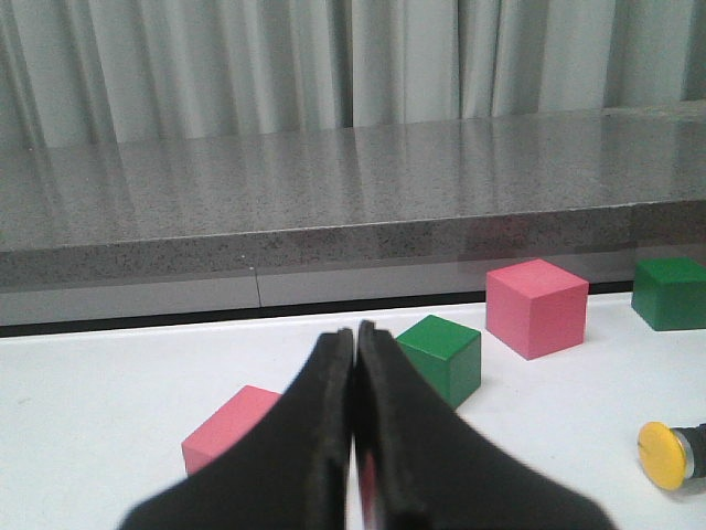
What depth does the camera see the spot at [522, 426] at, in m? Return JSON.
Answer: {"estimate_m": 0.385}
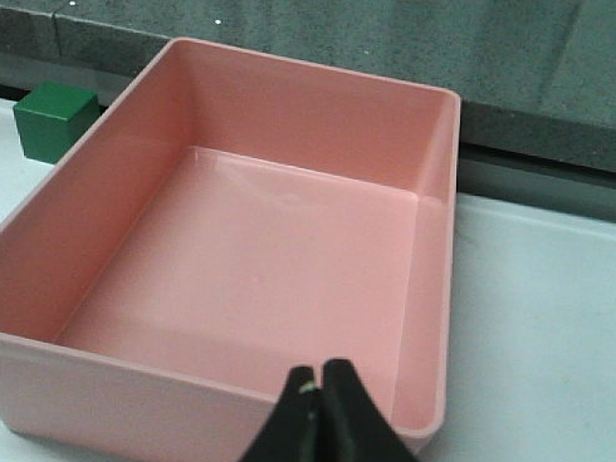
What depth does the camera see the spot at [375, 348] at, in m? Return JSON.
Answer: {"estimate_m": 0.419}
